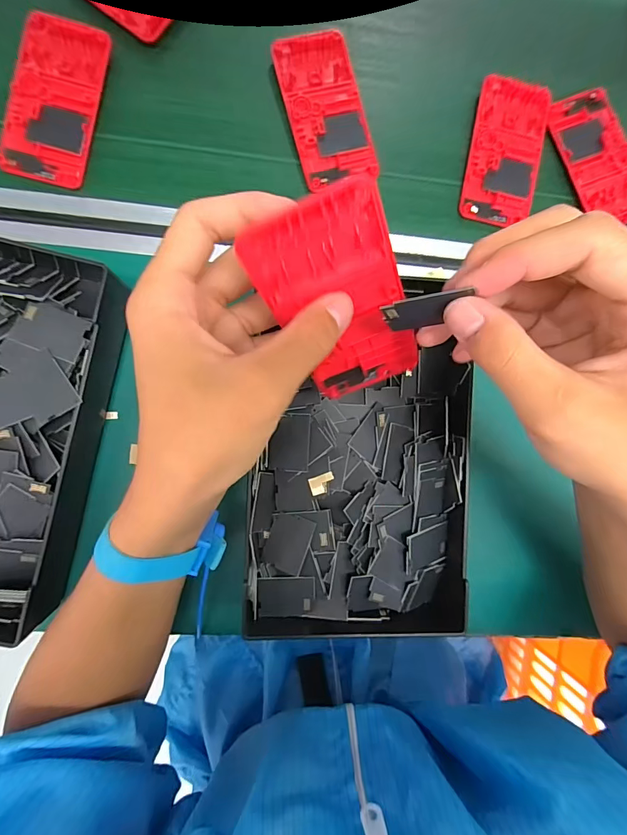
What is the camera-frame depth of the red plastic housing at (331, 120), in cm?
32.8
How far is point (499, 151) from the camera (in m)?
0.336
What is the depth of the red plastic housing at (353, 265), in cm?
20.1
